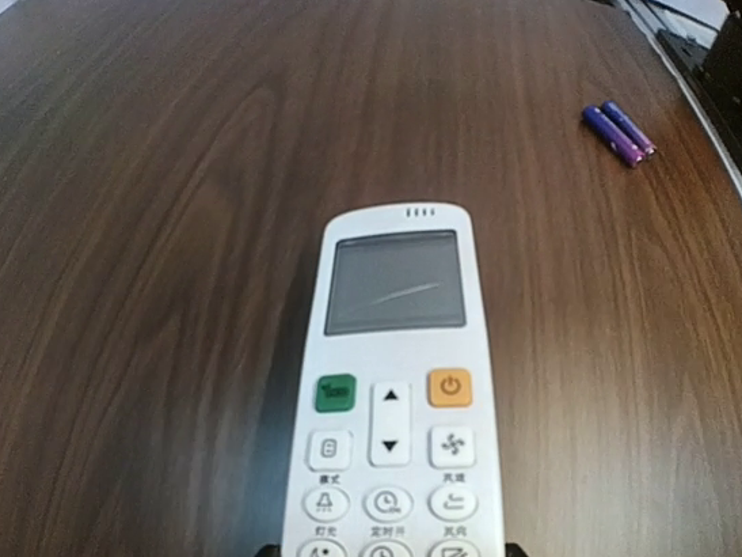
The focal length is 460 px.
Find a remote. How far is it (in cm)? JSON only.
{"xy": [394, 538], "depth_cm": 8.3}
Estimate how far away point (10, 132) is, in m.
0.197
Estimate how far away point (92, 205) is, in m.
0.169
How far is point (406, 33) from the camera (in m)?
0.251
